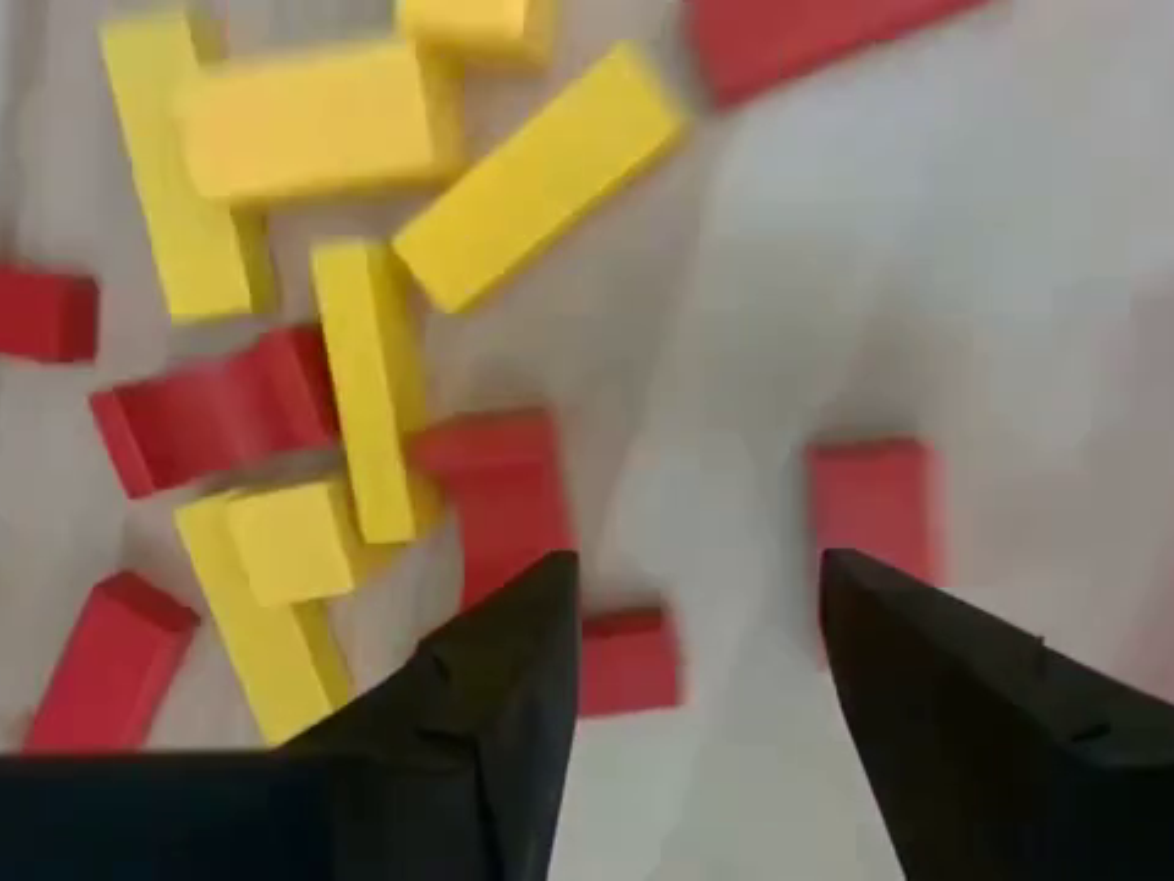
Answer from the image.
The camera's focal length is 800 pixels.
From the camera's view, is it untrue that the red block at pixel (135, 625) is not to the left of the small yellow block at pixel (372, 358)? yes
If this photo were turned upside down, would the red block at pixel (135, 625) show up to the right or left of the small yellow block at pixel (372, 358)? right
If the picture were mirrored top-to-bottom, would the small yellow block at pixel (372, 358) then sit nearer the bottom edge than the red block at pixel (135, 625)? yes
